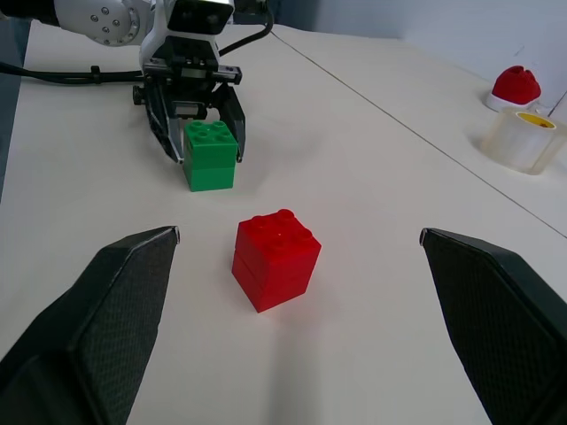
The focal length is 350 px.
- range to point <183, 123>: 31.6cm
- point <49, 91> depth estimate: 32.0cm
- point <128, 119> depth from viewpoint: 31.0cm
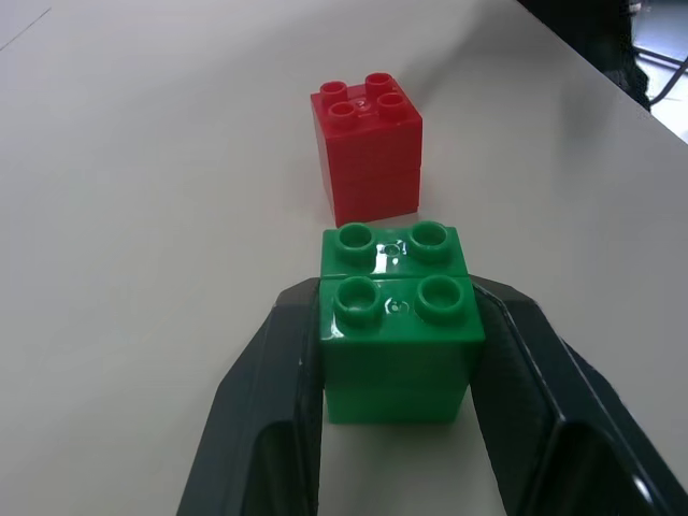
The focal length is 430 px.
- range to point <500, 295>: 7.8cm
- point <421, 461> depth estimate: 8.7cm
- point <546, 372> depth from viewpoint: 6.2cm
